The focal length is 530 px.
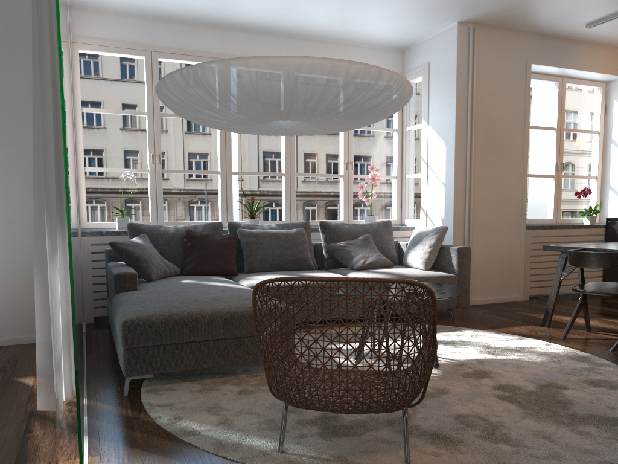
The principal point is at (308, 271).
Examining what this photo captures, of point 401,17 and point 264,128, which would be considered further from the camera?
point 401,17

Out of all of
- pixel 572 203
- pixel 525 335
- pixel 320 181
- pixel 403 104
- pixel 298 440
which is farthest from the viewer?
pixel 320 181

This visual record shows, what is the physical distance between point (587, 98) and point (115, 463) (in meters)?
53.9

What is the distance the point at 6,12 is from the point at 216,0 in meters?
1.68

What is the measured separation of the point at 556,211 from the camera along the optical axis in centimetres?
620

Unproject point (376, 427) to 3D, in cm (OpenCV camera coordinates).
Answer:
(30, 68, 233)

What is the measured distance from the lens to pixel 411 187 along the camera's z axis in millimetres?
31631

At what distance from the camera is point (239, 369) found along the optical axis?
3.23 m

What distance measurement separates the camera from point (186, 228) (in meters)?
4.70

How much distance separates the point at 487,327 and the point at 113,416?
3079 mm

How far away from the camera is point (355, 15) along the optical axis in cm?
498

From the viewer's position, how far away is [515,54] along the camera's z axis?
547 cm

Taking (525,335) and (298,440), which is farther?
(525,335)

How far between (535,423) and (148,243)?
3173 mm

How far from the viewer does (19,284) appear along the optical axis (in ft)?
12.8

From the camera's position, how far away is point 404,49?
19.6 ft

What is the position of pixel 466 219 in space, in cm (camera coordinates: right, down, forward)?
(159, -53, 539)

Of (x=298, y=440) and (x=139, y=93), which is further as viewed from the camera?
(x=139, y=93)

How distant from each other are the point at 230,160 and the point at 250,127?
7.46ft

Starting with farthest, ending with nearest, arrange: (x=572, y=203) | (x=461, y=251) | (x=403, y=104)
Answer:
(x=572, y=203)
(x=461, y=251)
(x=403, y=104)

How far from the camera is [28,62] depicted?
380 centimetres

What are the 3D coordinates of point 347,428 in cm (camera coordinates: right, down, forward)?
(17, 68, 232)

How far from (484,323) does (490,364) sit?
1362 millimetres
